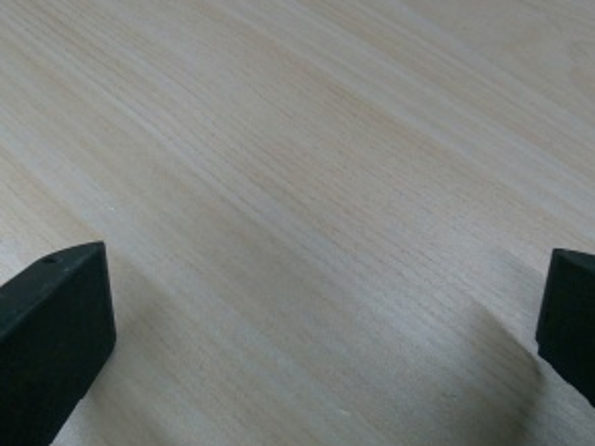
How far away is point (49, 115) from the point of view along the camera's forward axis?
124mm

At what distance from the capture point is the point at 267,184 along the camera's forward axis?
0.384 feet

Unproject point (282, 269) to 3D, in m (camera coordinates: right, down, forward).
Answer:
(-0.004, 0.011, 0.106)

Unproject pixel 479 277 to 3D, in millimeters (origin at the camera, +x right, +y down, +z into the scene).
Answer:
(44, 13, 108)

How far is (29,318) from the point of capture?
5.9 centimetres

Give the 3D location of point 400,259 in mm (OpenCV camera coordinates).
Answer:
(25, 9, 109)

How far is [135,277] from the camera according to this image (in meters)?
0.10

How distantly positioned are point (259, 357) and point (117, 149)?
0.07 metres

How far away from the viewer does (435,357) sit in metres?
0.10

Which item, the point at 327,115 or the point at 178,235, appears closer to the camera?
the point at 178,235

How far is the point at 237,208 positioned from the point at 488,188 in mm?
67

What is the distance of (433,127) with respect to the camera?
13.0 centimetres

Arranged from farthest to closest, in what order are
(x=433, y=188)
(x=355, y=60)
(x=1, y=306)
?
(x=355, y=60) → (x=433, y=188) → (x=1, y=306)

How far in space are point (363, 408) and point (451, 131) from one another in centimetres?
8.1

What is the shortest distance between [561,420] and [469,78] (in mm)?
99

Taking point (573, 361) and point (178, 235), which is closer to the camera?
point (573, 361)

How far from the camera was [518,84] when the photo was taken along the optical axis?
14.1 cm

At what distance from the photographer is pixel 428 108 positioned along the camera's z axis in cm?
13.4

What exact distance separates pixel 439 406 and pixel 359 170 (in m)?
0.06

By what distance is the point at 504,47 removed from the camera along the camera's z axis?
0.15 metres

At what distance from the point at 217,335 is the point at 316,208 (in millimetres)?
40

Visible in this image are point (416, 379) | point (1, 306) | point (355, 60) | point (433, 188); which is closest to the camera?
point (1, 306)

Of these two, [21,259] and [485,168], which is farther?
[485,168]
